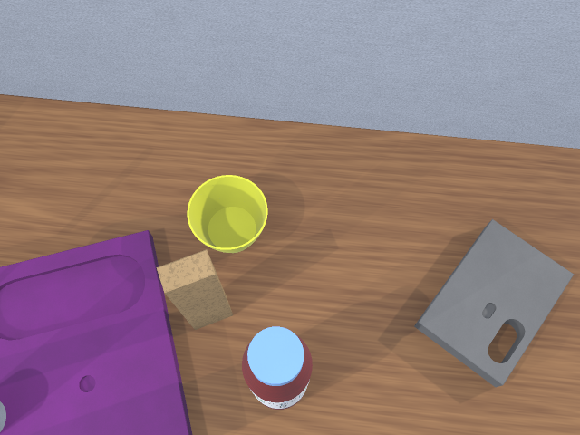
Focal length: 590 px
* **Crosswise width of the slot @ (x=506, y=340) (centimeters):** 1.7
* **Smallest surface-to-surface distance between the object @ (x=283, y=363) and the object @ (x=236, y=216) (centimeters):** 7.3
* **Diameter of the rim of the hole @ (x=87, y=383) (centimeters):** 1.2
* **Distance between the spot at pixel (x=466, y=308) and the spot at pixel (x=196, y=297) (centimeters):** 20.4
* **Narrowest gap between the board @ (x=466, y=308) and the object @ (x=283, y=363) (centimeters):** 9.0
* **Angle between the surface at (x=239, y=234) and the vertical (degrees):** 90
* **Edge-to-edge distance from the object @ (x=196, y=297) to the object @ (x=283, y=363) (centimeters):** 3.9
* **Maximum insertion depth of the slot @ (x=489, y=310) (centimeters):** 0.4
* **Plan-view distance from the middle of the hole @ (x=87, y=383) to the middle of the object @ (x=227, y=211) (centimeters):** 15.6
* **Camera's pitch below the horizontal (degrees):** 69
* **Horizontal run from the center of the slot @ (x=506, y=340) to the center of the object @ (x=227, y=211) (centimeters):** 22.5
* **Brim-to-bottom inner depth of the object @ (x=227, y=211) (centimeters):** 3.8
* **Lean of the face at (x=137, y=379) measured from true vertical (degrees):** 90
